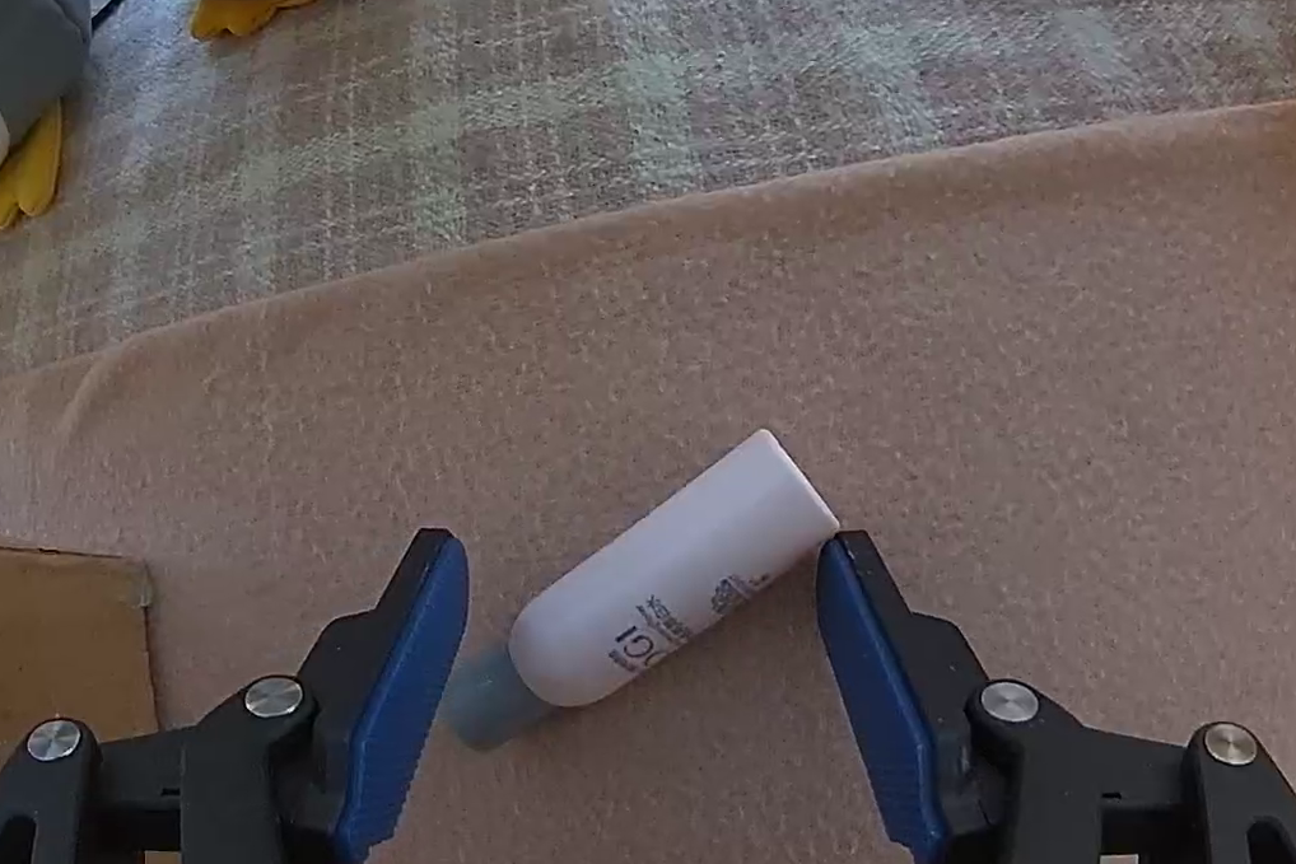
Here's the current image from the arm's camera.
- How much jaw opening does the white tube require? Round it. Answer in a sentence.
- For the white tube, the width is 0.02 meters.
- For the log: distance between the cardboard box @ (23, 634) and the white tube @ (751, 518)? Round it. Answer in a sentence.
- A straight line from the cardboard box @ (23, 634) to the white tube @ (751, 518) would be 0.14 meters long.
